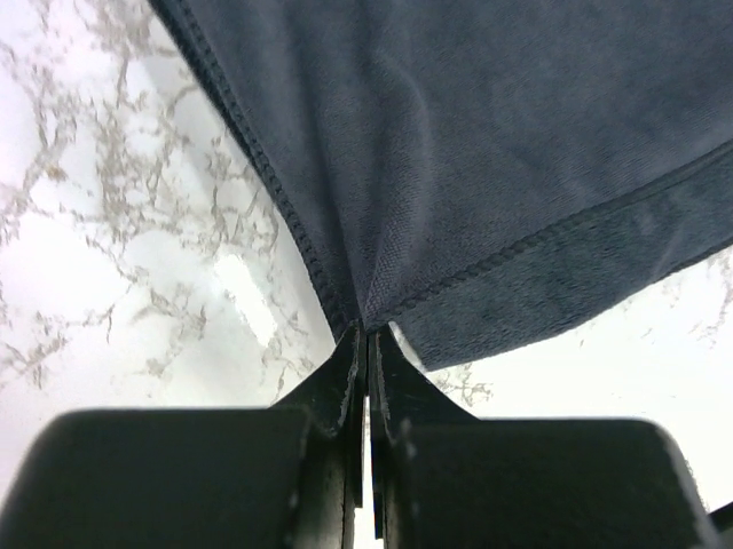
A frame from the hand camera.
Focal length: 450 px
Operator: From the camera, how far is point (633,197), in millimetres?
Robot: 197 millimetres.
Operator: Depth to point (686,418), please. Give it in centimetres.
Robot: 23.3 centimetres or so.
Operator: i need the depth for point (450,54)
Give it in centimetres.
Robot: Somewhere near 18.5 centimetres.
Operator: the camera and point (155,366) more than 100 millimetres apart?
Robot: Yep.
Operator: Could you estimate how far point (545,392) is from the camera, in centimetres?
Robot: Point (545,392) sits about 22.1 centimetres away.
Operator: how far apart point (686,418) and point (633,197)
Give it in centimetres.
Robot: About 12.5 centimetres apart.
